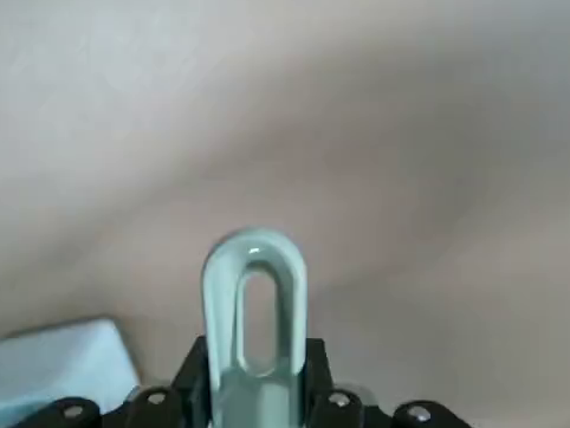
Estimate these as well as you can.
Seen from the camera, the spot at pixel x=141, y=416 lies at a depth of 101 mm.
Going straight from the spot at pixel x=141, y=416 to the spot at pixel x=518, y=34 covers 411 mm.
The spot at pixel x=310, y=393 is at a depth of 117 mm.
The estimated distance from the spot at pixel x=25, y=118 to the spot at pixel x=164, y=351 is 270 mm.
